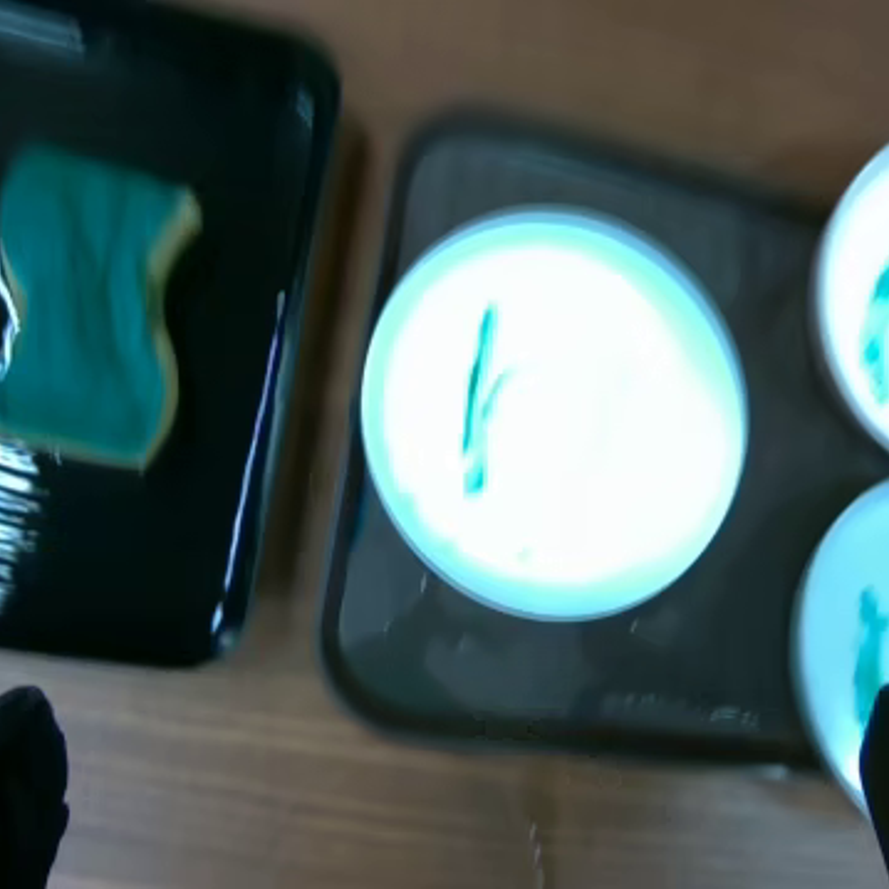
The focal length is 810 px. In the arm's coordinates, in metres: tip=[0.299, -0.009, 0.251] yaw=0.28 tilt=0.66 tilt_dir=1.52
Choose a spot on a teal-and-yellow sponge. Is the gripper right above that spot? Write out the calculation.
Teal-and-yellow sponge: at (87, 305)
Spot straight below the gripper: (313, 617)
Error right in the image ~ -0.094 m
Error up in the image ~ 0.120 m
Image right, in the arm's axes = (cos(yaw), sin(yaw)) = (cos(0.28), sin(0.28)) = (0.961, 0.276)
Image up, in the arm's axes = (-sin(yaw), cos(yaw)) = (-0.276, 0.961)
Move = error right * image right + error up * image up = -0.094 * (0.961, 0.276) + 0.120 * (-0.276, 0.961) = (-0.123, 0.089) m
New position = tip + move = (0.299, -0.009) + (-0.123, 0.089) = (0.176, 0.080) m
Length of the move = sqrt((-0.123)**2 + 0.089**2) = 0.152 m
Lined up (within 0.02 m)? 0.152 >= 0.02, so no
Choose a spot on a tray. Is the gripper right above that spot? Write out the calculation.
Tray: at (412, 679)
Spot straight below the gripper: (313, 617)
Error right in the image ~ 0.044 m
Error up in the image ~ -0.027 m
Image right, in the arm's axes = (cos(yaw), sin(yaw)) = (cos(0.28), sin(0.28)) = (0.961, 0.276)
Image up, in the arm's axes = (-sin(yaw), cos(yaw)) = (-0.276, 0.961)
Move = error right * image right + error up * image up = 0.044 * (0.961, 0.276) + (-0.027) * (-0.276, 0.961) = (0.050, -0.014) m
New position = tip + move = (0.299, -0.009) + (0.050, -0.014) = (0.349, -0.023) m
Length of the move = sqrt(0.050**2 + (-0.014)**2) = 0.052 m
Lined up (within 0.02 m)? 0.052 >= 0.02, so no
